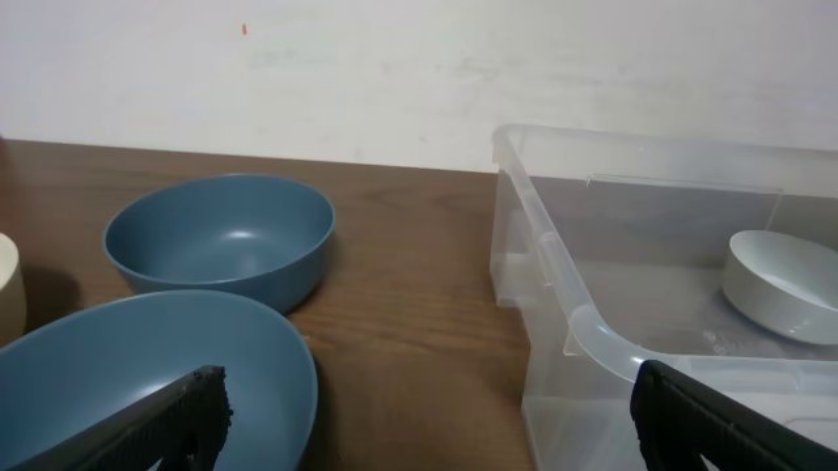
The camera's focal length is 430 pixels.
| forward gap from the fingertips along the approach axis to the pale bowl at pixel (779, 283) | 23 centimetres |
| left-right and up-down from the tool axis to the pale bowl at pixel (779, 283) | 30 centimetres right, 12 centimetres down |
